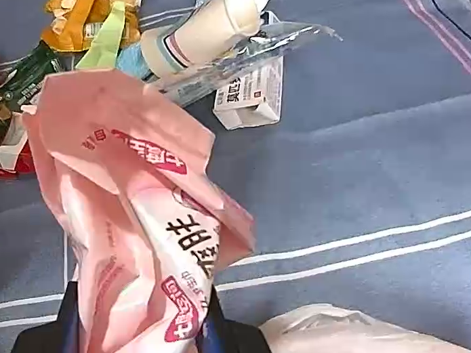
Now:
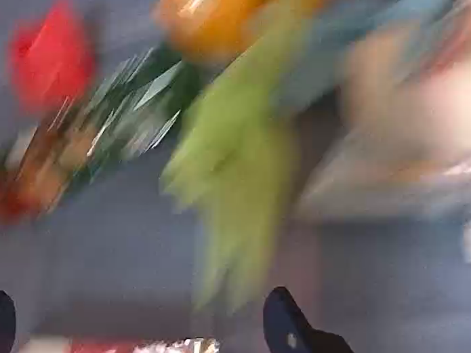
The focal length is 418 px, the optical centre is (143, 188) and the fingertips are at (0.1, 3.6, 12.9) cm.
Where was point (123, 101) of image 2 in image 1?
[24, 80]
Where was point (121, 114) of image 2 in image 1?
[23, 87]
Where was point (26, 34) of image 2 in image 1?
out of view
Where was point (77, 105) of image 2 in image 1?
out of view
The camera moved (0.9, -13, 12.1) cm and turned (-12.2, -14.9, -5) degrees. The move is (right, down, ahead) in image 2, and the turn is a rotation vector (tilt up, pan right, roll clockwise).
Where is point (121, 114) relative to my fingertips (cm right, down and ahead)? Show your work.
In image 1: (23, 87)
Lens distortion: small
Without the rotation = (23, 87) rotated by (12.2, 14.9, 5) degrees = (144, -14)
Parallax in y = -14 - 114 = -128 px
Pixels from centre = -14 - 188 = -202 px
Depth = (focal length × move down - pixels from centre × move ahead) / parallax = (418 × (-13) - (-202) × 12.1) / (-128) = (-5434 - (-2444.2)) / (-128) = -2989.8 / (-128) = 23.4 cm
Right of the camera = (x - centre x) × depth / focal length = (121 - 143) × 23.4 / 418 = -1.2 cm
Down from the camera = (y - centre y) × depth / focal length = (114 - 188) × 23.4 / 418 = -4.1 cm
From the fingertips = (right, down, depth) - fingertips = (-1.2, -4.1, 23.4) - (0.1, 3.6, 12.9) = (-1.3, -7.7, 10.5) cm
Is that point where the fingertips would close? no
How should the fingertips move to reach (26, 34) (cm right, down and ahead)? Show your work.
In image 1: out of view, so can't triangulate
Depth by eye ≈ 30.1 cm
Right of the camera ≈ -9.2 cm
Down from the camera ≈ -11.9 cm
From the fingertips = (right, down, depth) - fingertips = (-9.2, -11.9, 30.1) - (0.1, 3.6, 12.9) = (-9.3, -15.5, 17.2) cm
Is that point where the fingertips would close? no
